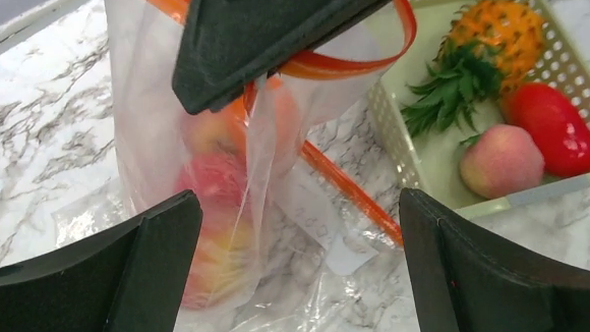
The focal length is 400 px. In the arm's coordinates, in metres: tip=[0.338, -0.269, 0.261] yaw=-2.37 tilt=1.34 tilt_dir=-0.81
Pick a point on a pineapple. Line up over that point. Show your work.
Pineapple: pixel (489, 51)
Going straight down, the gripper lands at: (300, 288)
Error right in the picture ≈ 0.181 m
Error up in the picture ≈ 0.205 m
Picture right, in the arm's axes = (cos(yaw), sin(yaw)) = (cos(-2.37), sin(-2.37)) = (-0.717, -0.697)
Picture up, in the arm's axes = (-sin(yaw), cos(yaw)) = (0.697, -0.717)
Move = error right · picture right + error up · picture up = 0.181 · (-0.717, -0.697) + 0.205 · (0.697, -0.717) = (0.013, -0.273) m
Goal = tip + move = (0.338, -0.269) + (0.013, -0.273) = (0.351, -0.542) m
Distance to move = √(0.013² + (-0.273)²) = 0.273 m
Lined up before the move (within 0.02 m)? 0.273 ≥ 0.02, so no
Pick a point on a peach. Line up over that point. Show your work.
Peach: pixel (503, 164)
Going straight down, the gripper lands at: (300, 288)
Error right in the picture ≈ 0.183 m
Error up in the picture ≈ 0.098 m
Picture right, in the arm's axes = (cos(yaw), sin(yaw)) = (cos(-2.37), sin(-2.37)) = (-0.717, -0.697)
Picture up, in the arm's axes = (-sin(yaw), cos(yaw)) = (0.697, -0.717)
Move = error right · picture right + error up · picture up = 0.183 · (-0.717, -0.697) + 0.098 · (0.697, -0.717) = (-0.063, -0.198) m
Goal = tip + move = (0.338, -0.269) + (-0.063, -0.198) = (0.275, -0.467) m
Distance to move = √((-0.063)² + (-0.198)²) = 0.208 m
Lined up before the move (within 0.02 m)? 0.208 ≥ 0.02, so no
